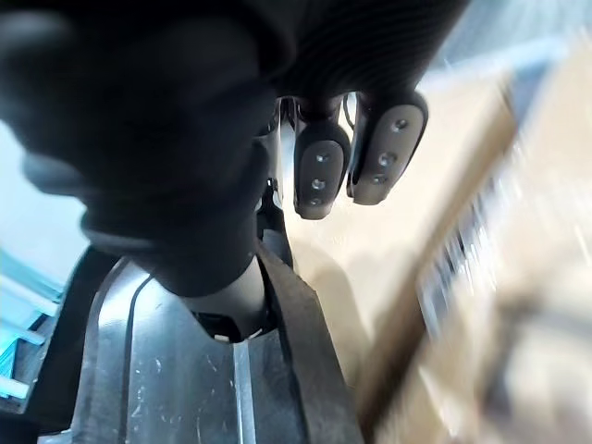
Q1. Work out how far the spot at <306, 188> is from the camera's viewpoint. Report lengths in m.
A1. 0.095 meters

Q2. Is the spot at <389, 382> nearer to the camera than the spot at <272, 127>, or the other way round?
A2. the spot at <272, 127>

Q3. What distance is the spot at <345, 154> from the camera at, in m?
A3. 0.089 meters

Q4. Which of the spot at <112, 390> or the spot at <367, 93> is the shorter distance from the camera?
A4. the spot at <367, 93>

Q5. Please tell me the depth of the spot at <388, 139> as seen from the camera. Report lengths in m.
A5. 0.078 meters

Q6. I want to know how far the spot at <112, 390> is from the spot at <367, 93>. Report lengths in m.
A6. 0.162 meters

